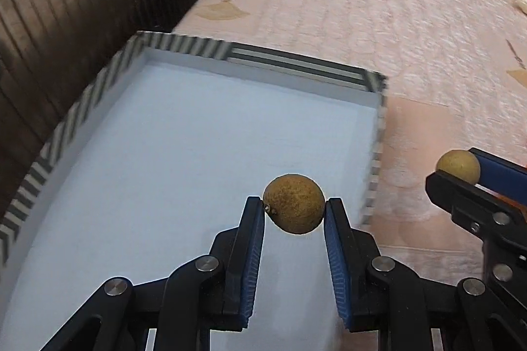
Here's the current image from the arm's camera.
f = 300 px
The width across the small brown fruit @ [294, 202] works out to 1 inch.
